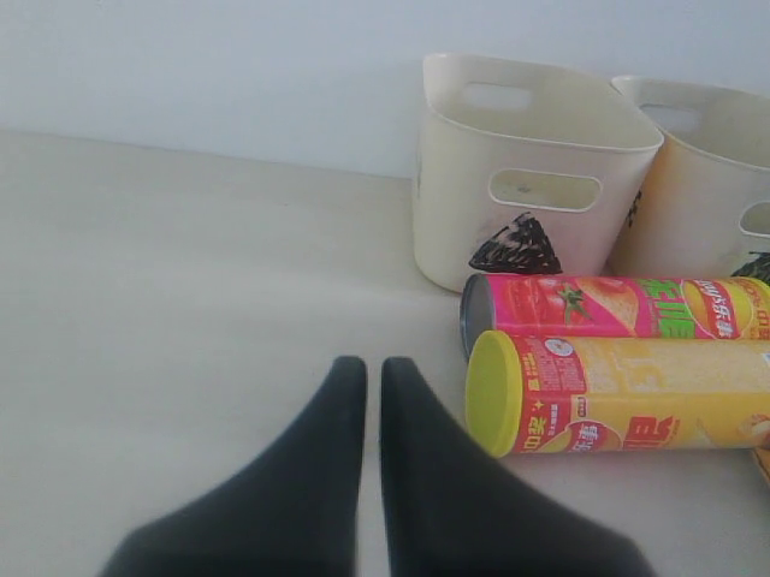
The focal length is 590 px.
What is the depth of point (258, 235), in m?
0.522
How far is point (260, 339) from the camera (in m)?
0.405
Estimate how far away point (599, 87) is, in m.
0.563
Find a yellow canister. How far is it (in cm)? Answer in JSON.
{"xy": [542, 393], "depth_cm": 30.5}
